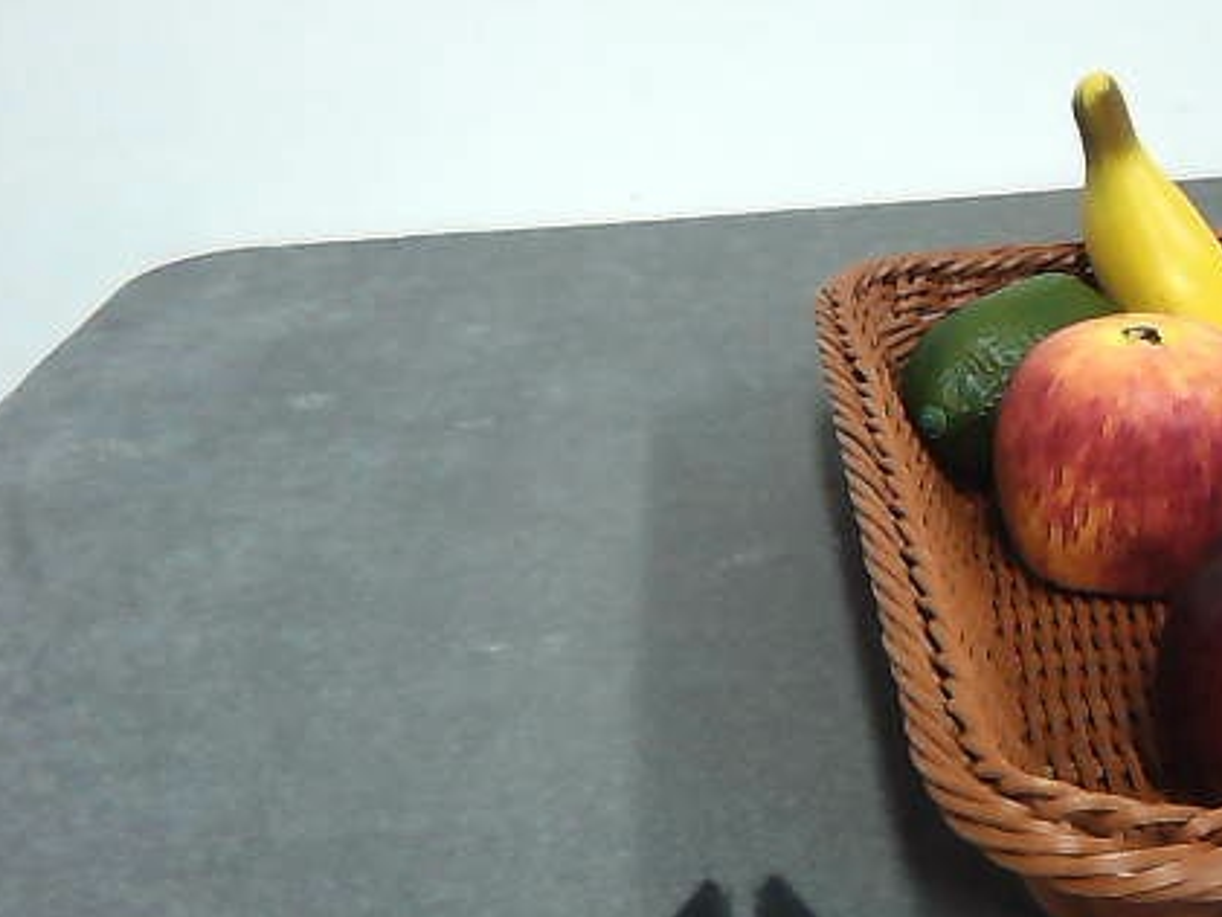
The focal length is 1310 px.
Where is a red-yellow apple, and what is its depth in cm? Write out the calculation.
Location: (1133, 433)
Edges: (1132, 314), (1132, 593)
Apparent size = 593 − 314 = 279 px
Actual size ≈ 7.2 cm
Distance from the camera = focal length × actual size ÷ apparent size = 1310 × 7.2 ÷ 279 = 33.8 cm
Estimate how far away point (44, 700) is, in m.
0.361
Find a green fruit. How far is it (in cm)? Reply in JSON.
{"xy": [959, 369], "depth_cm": 38.5}
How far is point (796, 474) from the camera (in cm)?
45.0
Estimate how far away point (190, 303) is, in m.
0.642
